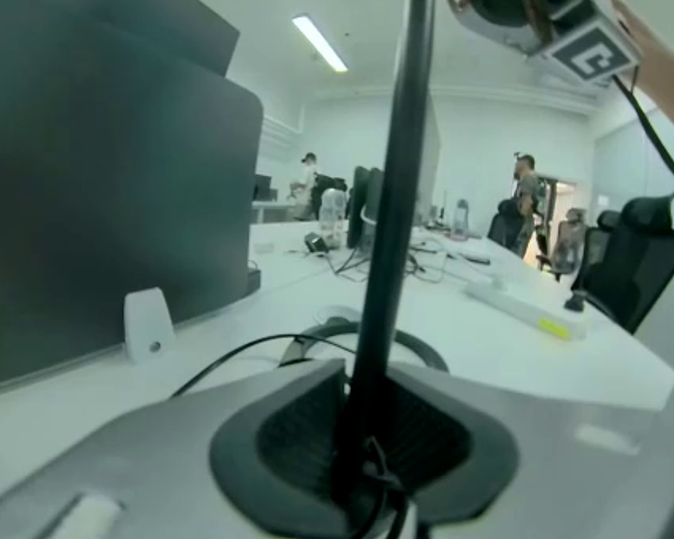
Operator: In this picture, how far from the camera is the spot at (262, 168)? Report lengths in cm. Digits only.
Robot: 414.3
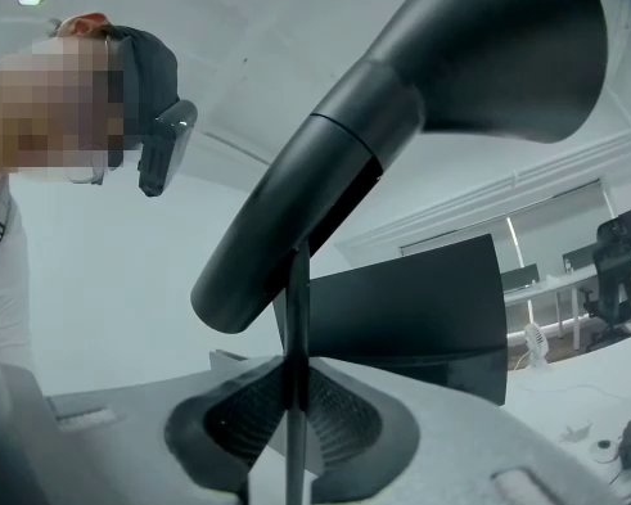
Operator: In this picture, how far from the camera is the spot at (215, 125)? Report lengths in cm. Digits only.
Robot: 213.1
